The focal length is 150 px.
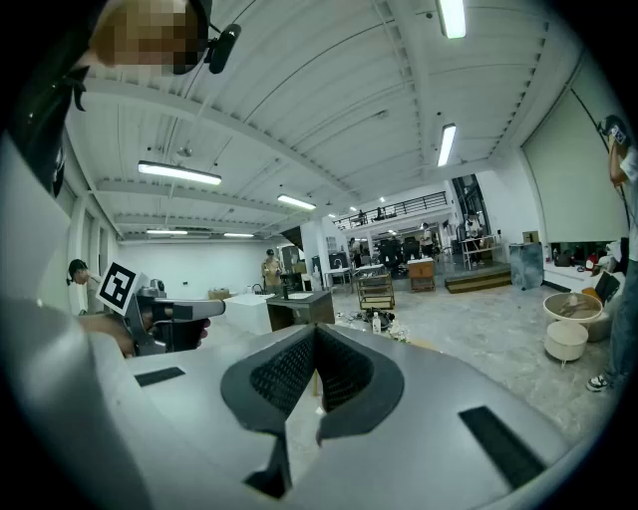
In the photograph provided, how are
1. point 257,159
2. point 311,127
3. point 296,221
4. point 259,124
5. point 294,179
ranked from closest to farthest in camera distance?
point 259,124 → point 311,127 → point 257,159 → point 294,179 → point 296,221

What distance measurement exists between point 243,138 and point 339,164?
178.0cm

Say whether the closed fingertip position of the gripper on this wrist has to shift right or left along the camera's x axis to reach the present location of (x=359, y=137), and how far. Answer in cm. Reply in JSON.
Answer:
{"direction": "right", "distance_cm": 61.5}

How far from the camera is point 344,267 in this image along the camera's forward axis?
4832 millimetres

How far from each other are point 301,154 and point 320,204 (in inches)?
94.62

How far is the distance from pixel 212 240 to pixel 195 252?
2.586ft

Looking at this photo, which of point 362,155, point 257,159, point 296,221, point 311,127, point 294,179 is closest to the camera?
point 311,127

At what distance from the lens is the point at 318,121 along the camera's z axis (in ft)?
5.095

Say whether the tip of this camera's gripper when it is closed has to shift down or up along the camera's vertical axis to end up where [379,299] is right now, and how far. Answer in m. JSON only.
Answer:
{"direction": "down", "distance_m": 0.957}

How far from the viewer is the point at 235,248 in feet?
18.751

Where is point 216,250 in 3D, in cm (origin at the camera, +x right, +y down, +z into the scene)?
(-402.5, -4.6, 524.3)

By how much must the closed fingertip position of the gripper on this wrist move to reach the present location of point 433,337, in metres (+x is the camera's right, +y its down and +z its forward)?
(1.417, 1.010, 1.348)

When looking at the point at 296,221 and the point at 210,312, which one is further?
the point at 296,221

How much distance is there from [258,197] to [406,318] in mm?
4005

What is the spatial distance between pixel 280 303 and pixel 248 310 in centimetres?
117.6

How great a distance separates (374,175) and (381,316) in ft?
9.838

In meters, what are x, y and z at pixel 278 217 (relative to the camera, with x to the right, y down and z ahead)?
(-1.430, -1.196, 5.104)

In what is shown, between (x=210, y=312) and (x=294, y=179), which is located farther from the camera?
(x=294, y=179)

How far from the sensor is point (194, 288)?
448.7 cm

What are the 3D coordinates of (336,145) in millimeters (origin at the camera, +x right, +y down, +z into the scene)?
(268, -1672, 2083)

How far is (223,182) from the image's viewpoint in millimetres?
2469

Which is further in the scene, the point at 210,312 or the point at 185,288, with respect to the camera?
the point at 185,288

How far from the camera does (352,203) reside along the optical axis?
14.280 feet

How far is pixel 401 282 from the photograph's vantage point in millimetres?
3714

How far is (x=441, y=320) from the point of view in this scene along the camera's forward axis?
174.9 centimetres

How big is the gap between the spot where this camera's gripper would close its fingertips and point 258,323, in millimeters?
2839

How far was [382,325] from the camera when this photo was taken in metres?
2.062
